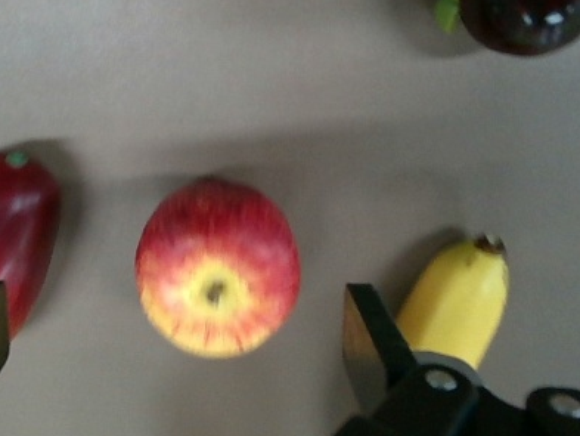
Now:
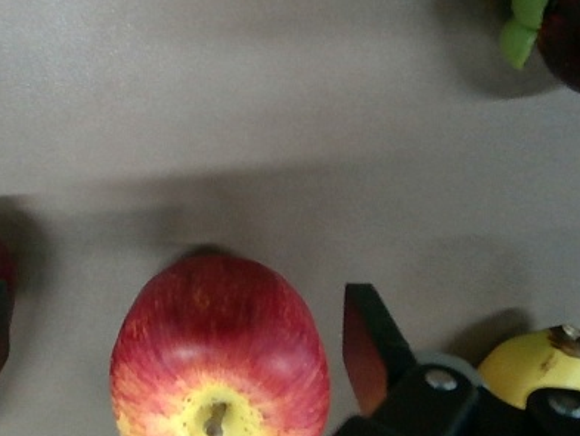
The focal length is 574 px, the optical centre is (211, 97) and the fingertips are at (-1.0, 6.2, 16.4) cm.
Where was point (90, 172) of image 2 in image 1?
[118, 119]
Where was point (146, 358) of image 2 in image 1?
[163, 246]
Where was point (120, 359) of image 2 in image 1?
[144, 247]
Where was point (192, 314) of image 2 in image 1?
[196, 214]
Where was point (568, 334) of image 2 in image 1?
[490, 242]
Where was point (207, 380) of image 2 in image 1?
[207, 261]
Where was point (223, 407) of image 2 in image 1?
[220, 286]
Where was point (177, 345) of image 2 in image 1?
[186, 237]
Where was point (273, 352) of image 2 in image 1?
[256, 241]
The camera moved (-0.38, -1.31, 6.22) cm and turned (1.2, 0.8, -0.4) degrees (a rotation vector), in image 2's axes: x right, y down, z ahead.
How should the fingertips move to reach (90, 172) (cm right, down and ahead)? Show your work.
Same point in image 1: (118, 119)
Lens distortion: small
Without the rotation = (118, 119) rotated by (-1.2, -0.8, 0.4) degrees = (109, 130)
Parallax in y = 130 - 172 = -42 px
Pixels from centre = 130 - 97 = 33 px
Depth = (focal length * move down - pixels from centre * move ahead) / parallax = (574 * (-1.31) - 33 * 6.22) / (-42) = (-751.94 - 205.26) / (-42) = -957.2 / (-42) = 22.8 cm
Right of the camera = (x - centre x) * depth / focal length = (90 - 211) * 22.8 / 574 = -4.8 cm
Down from the camera = (y - centre y) * depth / focal length = (172 - 97) * 22.8 / 574 = 3.0 cm
Offset = (right, down, depth) - fingertips = (-4.8, 3.0, 22.8) - (-1.0, 6.2, 16.4) = (-3.8, -3.2, 6.4) cm
Is that point where the fingertips would close? no
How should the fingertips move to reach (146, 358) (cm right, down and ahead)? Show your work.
Same point in image 1: (163, 246)
Lens distortion: small
Without the rotation = (163, 246) rotated by (-1.2, -0.8, 0.4) degrees = (154, 259)
Parallax in y = 259 - 358 = -99 px
Pixels from centre = 259 - 97 = 162 px
Depth = (focal length * move down - pixels from centre * move ahead) / parallax = (574 * (-1.31) - 162 * 6.22) / (-99) = (-751.94 - 1007.64) / (-99) = -1759.58 / (-99) = 17.8 cm
Right of the camera = (x - centre x) * depth / focal length = (146 - 211) * 17.8 / 574 = -2.0 cm
Down from the camera = (y - centre y) * depth / focal length = (358 - 97) * 17.8 / 574 = 8.1 cm
Offset = (right, down, depth) - fingertips = (-2.0, 8.1, 17.8) - (-1.0, 6.2, 16.4) = (-1.0, 1.9, 1.4) cm
Is that point where the fingertips would close? no
